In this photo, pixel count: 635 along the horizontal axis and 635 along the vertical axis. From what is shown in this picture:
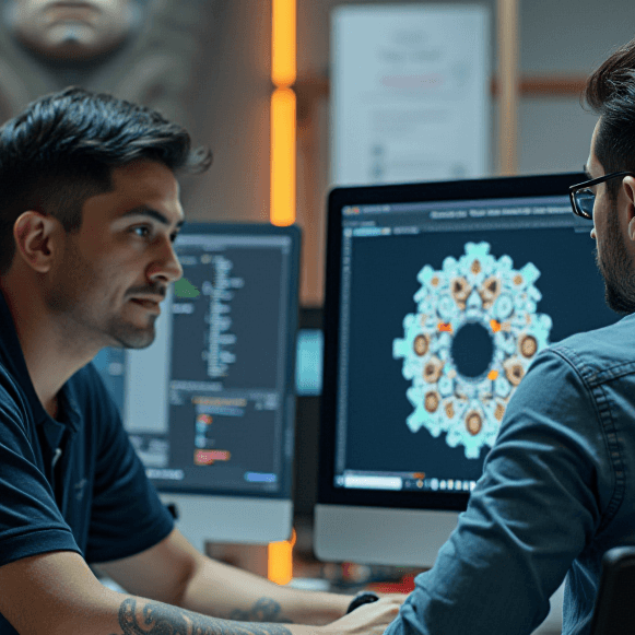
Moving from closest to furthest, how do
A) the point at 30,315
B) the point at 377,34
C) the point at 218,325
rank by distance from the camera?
the point at 30,315
the point at 218,325
the point at 377,34

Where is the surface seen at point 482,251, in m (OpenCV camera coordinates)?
(0.22, -0.09, 1.51)

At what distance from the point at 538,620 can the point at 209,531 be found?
1.03 metres

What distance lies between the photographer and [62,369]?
147cm

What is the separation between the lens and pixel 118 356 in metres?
1.90

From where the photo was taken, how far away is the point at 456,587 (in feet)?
2.85

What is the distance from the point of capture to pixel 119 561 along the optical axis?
5.30ft

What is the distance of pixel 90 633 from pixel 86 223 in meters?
0.55

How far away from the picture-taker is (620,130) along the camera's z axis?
1.01 meters

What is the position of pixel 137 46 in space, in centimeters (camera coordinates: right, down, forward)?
(-71, -107, 461)

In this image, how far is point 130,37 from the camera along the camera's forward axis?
4.61 metres

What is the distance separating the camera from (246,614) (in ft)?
5.07

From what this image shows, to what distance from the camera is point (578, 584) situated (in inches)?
37.2

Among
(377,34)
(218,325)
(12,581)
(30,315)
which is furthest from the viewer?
(377,34)

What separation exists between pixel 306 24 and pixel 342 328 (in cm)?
325

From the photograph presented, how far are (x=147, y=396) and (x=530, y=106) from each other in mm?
3092

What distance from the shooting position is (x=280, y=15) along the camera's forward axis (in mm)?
4591

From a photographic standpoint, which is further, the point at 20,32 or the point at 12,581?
the point at 20,32

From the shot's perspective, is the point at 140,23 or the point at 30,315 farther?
the point at 140,23

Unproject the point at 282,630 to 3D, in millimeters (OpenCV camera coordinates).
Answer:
(-37, 329, 1205)

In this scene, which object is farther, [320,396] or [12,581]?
[320,396]

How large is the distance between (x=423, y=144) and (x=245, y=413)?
2623 mm

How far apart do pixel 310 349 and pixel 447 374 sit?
0.70 metres
